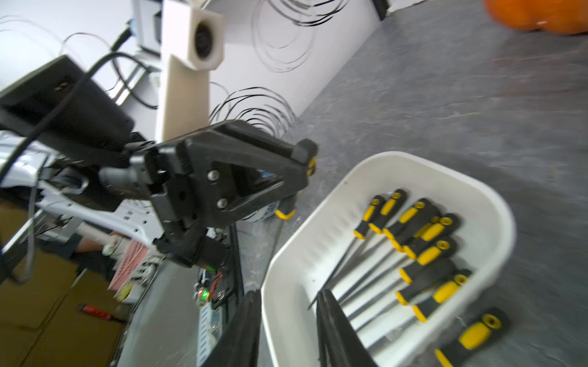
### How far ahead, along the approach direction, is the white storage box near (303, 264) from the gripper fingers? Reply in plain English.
Along the gripper's pointing direction, the white storage box near (303, 264) lies ahead of the fingertips by 15.4 cm.

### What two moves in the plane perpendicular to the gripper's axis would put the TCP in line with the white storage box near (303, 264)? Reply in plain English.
The sideways and vertical offset from the gripper's axis to the white storage box near (303, 264) is 2.0 cm to the right and 14.4 cm down.

